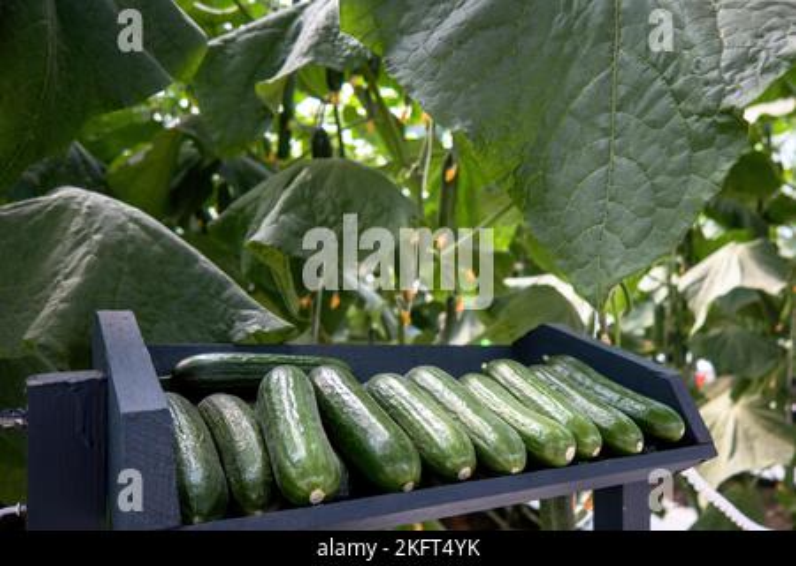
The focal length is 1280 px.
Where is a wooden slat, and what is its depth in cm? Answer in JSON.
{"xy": [135, 425], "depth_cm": 93.2}
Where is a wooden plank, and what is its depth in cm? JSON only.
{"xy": [464, 496], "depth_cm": 105.3}
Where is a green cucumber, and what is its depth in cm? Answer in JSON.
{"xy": [237, 368], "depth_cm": 119.6}
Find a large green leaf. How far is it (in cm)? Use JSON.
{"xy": [308, 211], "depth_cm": 165.3}
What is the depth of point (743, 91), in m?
1.05
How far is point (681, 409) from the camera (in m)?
1.26
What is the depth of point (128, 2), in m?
1.50
